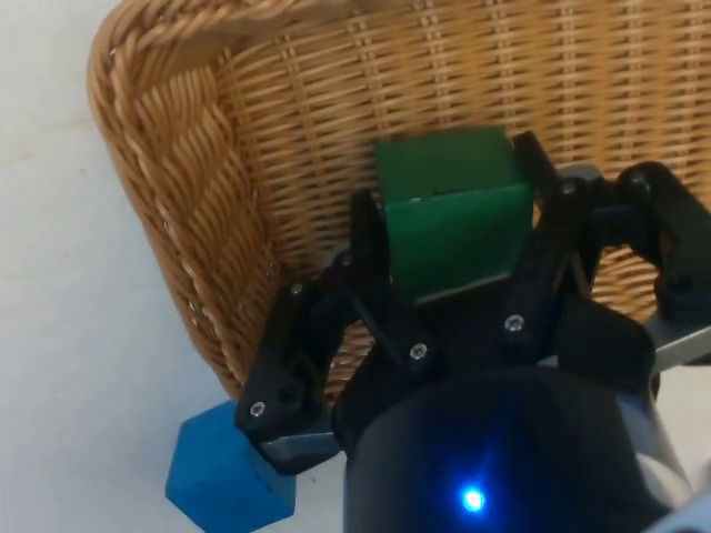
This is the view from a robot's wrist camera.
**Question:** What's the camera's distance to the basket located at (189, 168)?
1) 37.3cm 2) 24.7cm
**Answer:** 2) 24.7cm

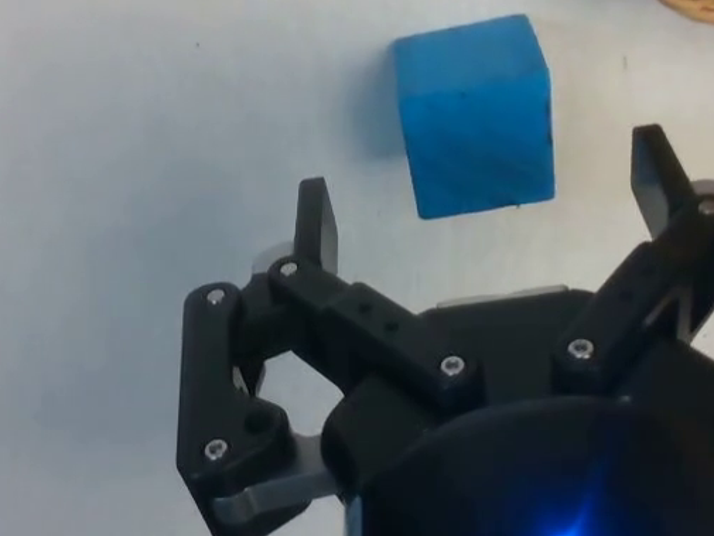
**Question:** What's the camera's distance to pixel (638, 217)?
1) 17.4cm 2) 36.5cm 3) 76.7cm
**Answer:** 2) 36.5cm

